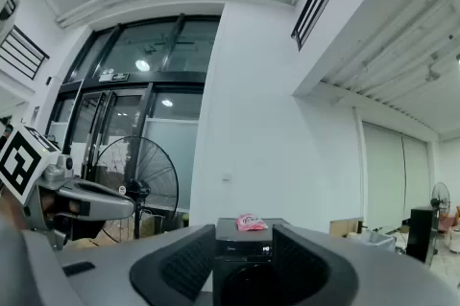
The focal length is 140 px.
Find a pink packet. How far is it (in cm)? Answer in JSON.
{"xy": [249, 221], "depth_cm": 105.4}
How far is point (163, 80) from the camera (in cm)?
197.7
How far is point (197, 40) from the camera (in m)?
2.395
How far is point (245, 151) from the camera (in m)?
1.658
